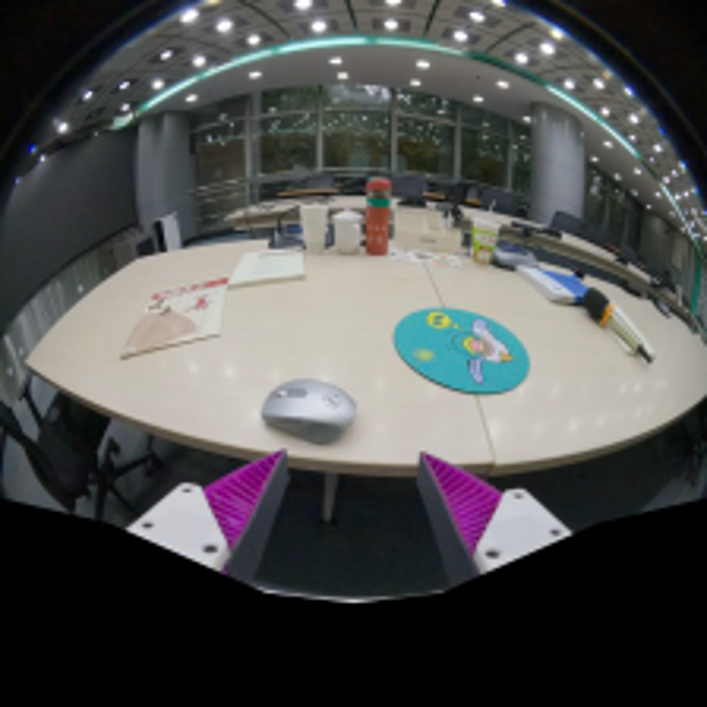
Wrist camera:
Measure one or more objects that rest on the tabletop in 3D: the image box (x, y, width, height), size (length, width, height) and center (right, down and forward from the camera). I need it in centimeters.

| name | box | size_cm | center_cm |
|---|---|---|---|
| silver computer mouse | [262, 379, 95, 66] | [8.9, 5.4, 3.4] | [-4.4, 6.0, 27.4] |

